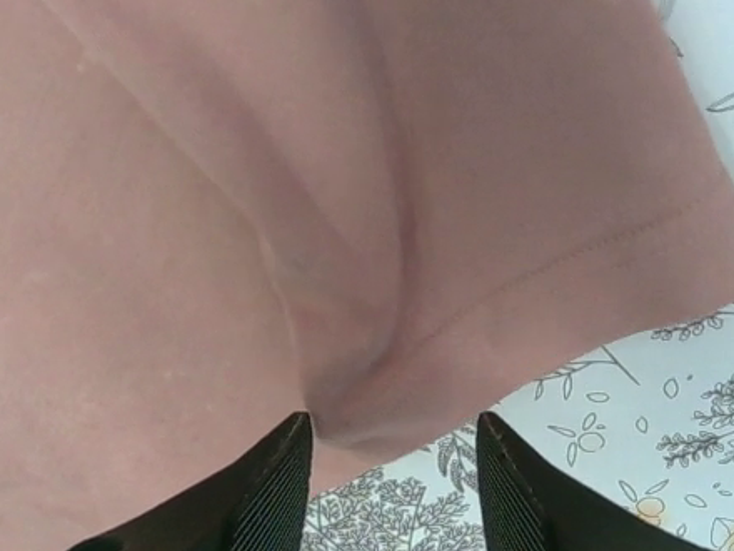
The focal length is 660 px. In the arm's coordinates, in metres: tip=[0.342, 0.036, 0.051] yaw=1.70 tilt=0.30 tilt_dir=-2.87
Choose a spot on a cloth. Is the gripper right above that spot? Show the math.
Cloth: at (180, 164)
Where the gripper would land: (398, 343)
Offset right in the image: about -0.052 m
Offset up in the image: about 0.046 m
Image right, in the arm's axes = (cos(yaw), sin(yaw)) = (cos(1.70), sin(1.70)) = (-0.129, 0.992)
Image up, in the arm's axes = (-sin(yaw), cos(yaw)) = (-0.992, -0.129)
Move = offset right * image right + offset up * image up = -0.052 * (-0.129, 0.992) + 0.046 * (-0.992, -0.129) = (-0.039, -0.058) m
Target = tip + move = (0.342, 0.036) + (-0.039, -0.058) = (0.303, -0.022) m
Length of the move = sqrt((-0.039)^2 + (-0.058)^2) = 0.070 m
Lined up (within 0.02 m)? 0.070 >= 0.02, so no
